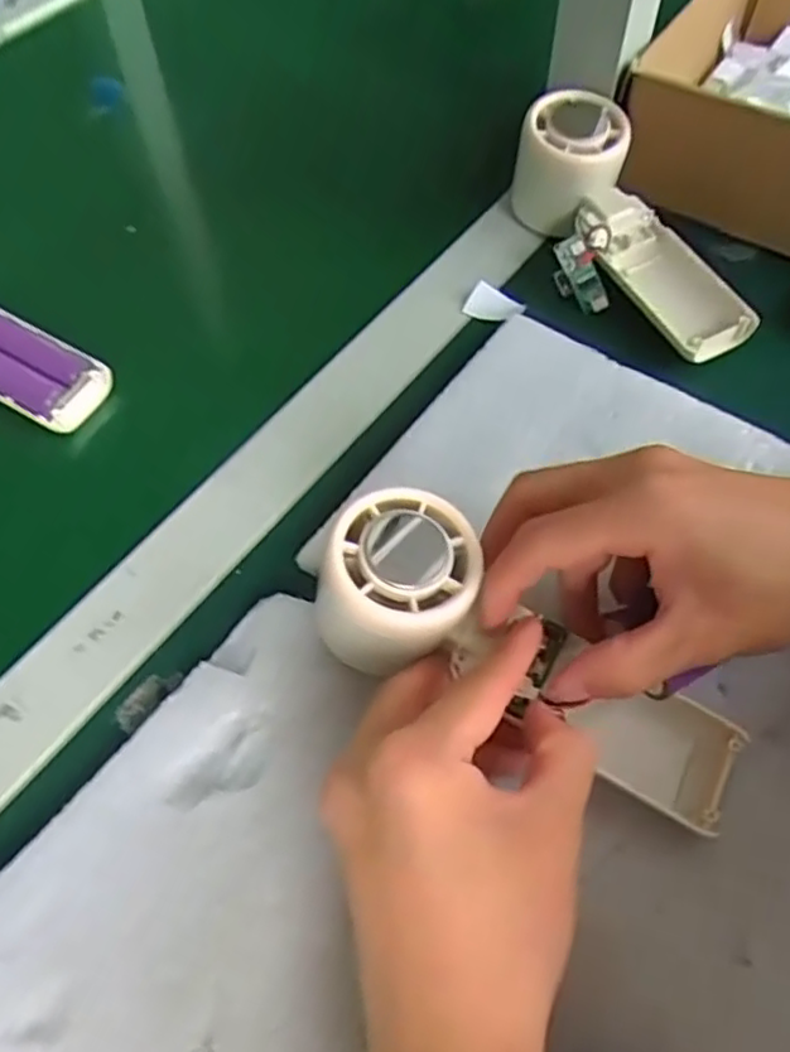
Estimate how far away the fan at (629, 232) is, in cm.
42.0
